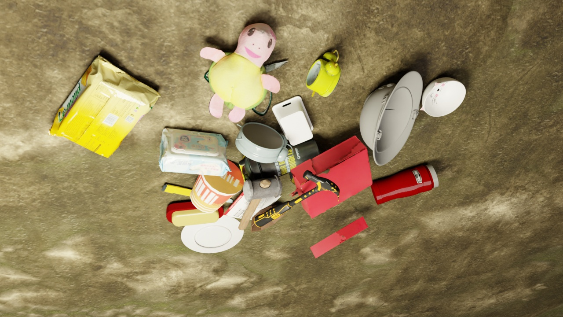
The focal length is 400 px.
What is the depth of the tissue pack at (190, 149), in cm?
103.6
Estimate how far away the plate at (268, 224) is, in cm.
130.2
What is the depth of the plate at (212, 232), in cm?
135.7
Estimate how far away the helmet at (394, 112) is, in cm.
106.5
